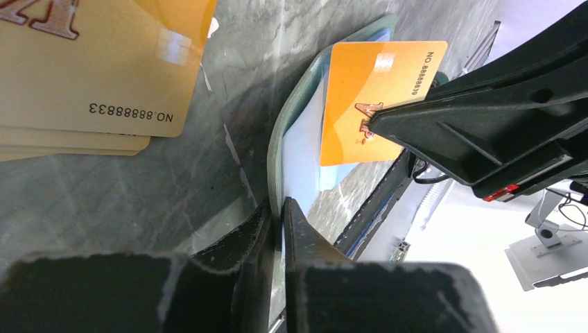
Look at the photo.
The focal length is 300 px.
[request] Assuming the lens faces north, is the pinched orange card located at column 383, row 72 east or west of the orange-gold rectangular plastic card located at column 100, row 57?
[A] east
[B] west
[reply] [A] east
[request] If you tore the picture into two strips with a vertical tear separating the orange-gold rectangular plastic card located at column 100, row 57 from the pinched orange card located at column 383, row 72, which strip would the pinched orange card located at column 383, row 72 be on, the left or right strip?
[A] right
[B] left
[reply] [A] right
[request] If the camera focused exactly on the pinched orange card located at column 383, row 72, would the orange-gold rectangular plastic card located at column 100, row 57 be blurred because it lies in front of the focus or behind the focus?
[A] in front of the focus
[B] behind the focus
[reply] [A] in front of the focus
